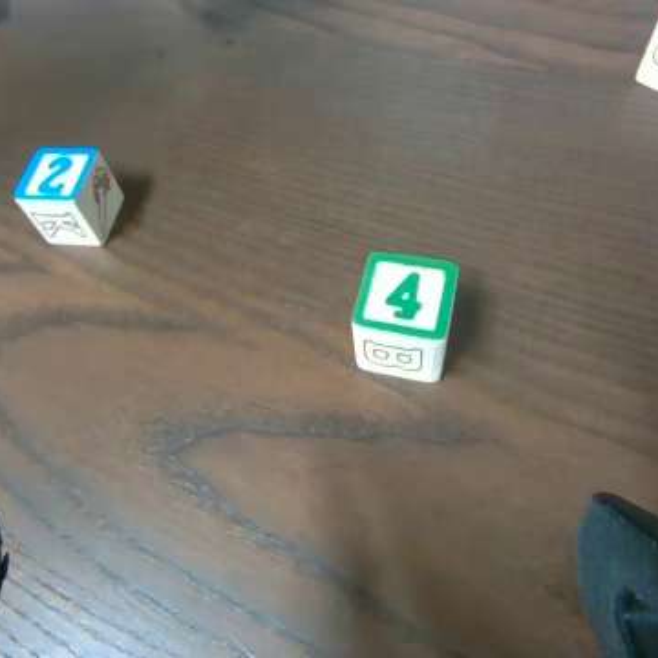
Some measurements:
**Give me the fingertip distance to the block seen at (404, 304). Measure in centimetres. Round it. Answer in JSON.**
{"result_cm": 11}

